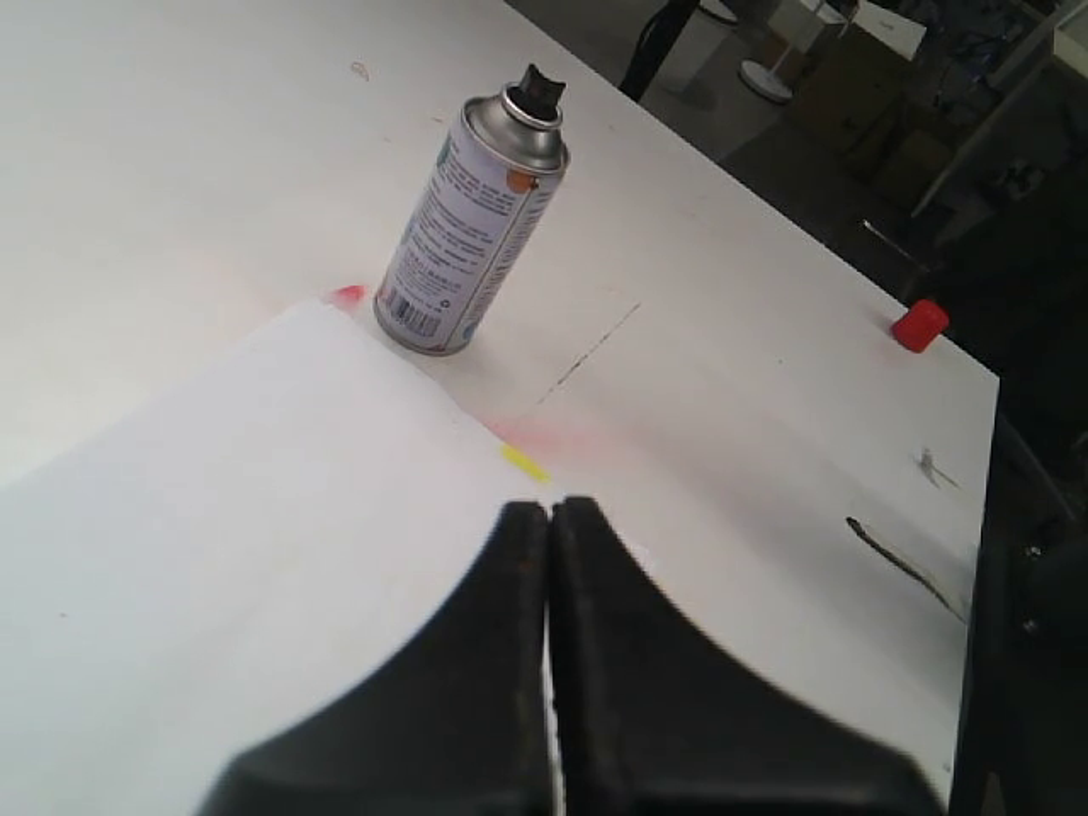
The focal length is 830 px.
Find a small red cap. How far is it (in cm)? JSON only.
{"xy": [918, 325], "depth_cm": 74.1}
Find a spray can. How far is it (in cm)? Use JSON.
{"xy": [470, 225], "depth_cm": 40.3}
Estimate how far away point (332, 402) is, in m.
0.410
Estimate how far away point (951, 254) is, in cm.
175.7
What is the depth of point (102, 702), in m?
0.282
